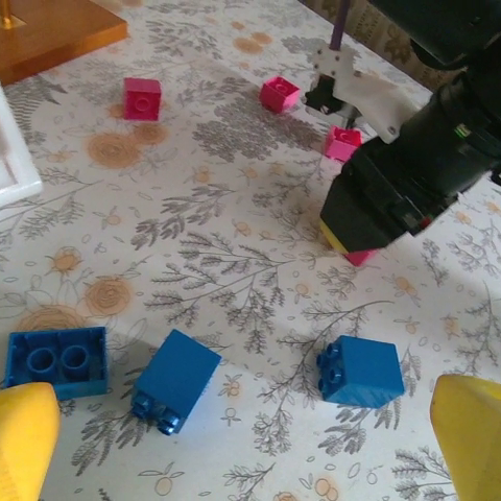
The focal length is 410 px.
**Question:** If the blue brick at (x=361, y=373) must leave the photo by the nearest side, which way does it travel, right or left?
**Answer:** right

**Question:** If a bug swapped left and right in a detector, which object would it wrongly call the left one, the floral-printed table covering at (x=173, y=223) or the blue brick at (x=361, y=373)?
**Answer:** the blue brick

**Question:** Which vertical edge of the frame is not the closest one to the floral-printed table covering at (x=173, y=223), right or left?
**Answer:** right

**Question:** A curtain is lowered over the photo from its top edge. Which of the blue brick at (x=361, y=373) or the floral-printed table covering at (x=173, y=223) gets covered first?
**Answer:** the floral-printed table covering

